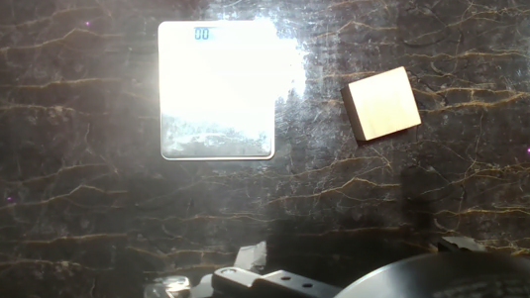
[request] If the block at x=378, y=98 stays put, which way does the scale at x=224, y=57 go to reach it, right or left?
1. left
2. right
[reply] 2.
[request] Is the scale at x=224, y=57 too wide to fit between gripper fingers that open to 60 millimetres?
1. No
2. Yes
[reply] 2.
